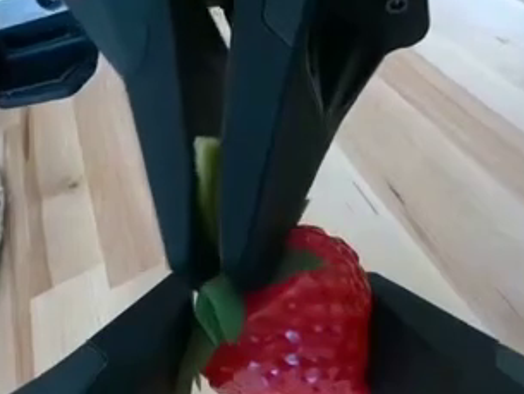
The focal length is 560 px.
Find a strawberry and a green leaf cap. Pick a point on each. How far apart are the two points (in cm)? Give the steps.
Strawberry: pixel (292, 336), depth ≈ 8.6 cm
Green leaf cap: pixel (207, 181), depth ≈ 9.2 cm
Difference across the image ≈ 2.7 cm
Depth difference = 9.2 − 8.6 = 0.6 cm
Straight-line distance = √(difference across the image² + depth difference²) = √(2.7² + 0.6²) = 2.8 cm
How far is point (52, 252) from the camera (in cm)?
30.7
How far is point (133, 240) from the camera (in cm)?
29.1
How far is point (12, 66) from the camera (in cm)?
16.3
